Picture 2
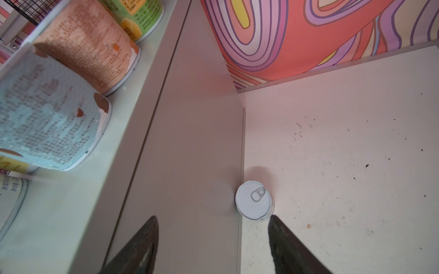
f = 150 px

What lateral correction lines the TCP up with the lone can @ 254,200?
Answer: 96 millimetres to the right
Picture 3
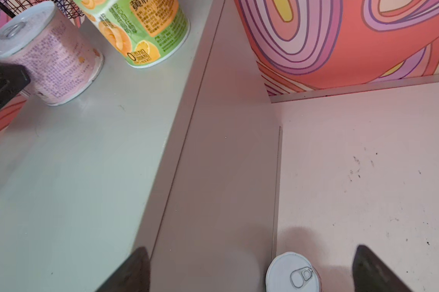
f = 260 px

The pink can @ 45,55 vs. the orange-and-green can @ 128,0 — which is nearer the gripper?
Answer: the orange-and-green can
